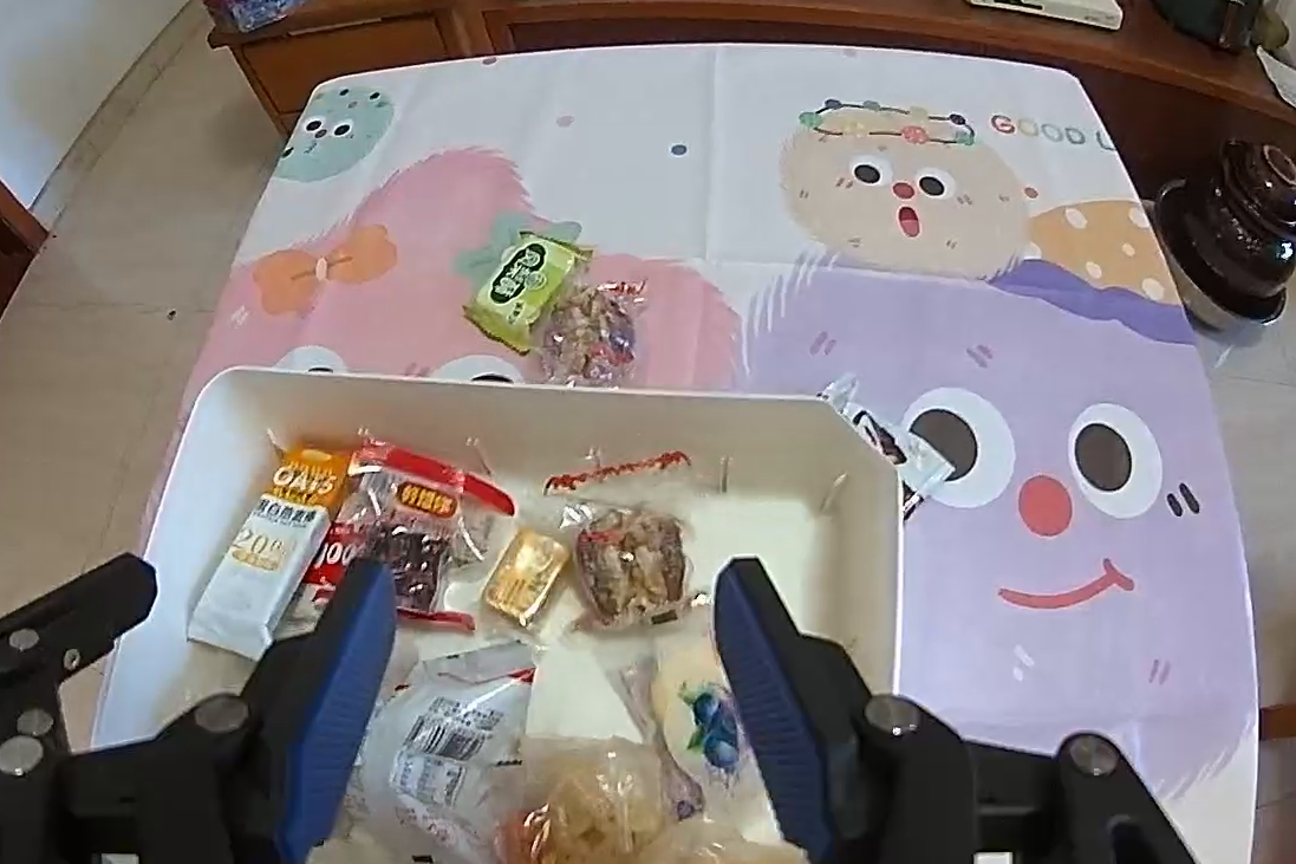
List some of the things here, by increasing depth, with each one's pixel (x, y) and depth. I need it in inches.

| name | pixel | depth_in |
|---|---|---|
| clear plastic snack bag | [623, 524] | 12.0 |
| clear plastic snack bag | [428, 519] | 13.3 |
| clear plastic snack bag | [587, 336] | 14.6 |
| green snack packet | [507, 305] | 15.7 |

